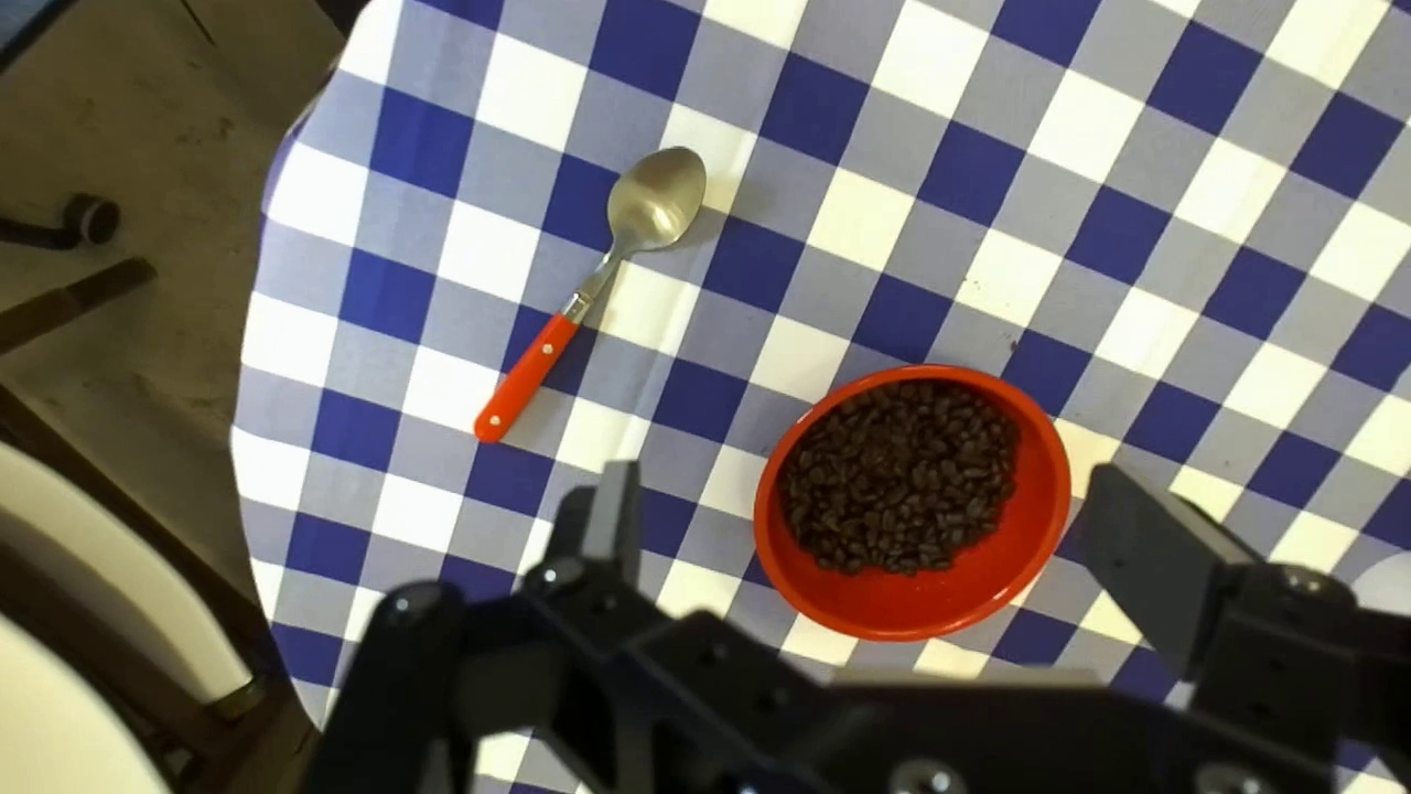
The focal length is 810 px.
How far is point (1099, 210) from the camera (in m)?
0.421
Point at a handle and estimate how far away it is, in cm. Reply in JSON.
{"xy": [516, 389], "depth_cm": 43.8}
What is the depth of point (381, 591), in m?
0.495
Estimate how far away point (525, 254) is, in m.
0.418
